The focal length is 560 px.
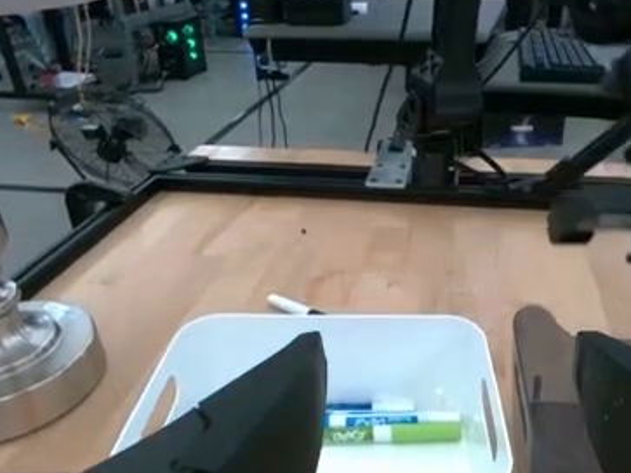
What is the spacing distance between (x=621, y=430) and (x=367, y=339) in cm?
29.3

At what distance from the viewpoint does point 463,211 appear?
0.68 m

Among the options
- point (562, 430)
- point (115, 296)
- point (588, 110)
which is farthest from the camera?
point (588, 110)

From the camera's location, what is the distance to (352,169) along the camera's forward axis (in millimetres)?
772

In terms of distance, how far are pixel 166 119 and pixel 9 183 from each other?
1056 mm

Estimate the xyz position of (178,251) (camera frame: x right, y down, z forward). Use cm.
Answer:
(-14.6, 1.7, 63.4)

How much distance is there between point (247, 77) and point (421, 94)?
14.512ft

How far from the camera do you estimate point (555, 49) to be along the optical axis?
103.3 cm

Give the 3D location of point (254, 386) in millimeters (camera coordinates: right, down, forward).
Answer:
(-9, 22, 83)

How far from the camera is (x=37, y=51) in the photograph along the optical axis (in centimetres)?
475.3

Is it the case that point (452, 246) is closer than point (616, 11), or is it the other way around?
point (616, 11)

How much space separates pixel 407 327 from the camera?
363 mm

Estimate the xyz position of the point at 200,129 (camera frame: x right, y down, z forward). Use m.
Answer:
(-0.699, -0.663, 3.658)

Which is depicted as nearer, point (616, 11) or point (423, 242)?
point (616, 11)

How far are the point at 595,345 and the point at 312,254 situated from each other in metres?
0.52

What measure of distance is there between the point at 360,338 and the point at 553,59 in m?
0.81

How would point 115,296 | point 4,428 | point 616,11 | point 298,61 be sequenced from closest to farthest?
point 616,11, point 4,428, point 115,296, point 298,61

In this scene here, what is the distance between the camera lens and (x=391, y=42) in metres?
1.02

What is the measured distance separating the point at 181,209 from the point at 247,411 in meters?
0.68

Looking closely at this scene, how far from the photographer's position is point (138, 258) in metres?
0.62

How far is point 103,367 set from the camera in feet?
1.52

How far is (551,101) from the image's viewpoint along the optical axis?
0.93 meters

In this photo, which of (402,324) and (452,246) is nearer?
(402,324)
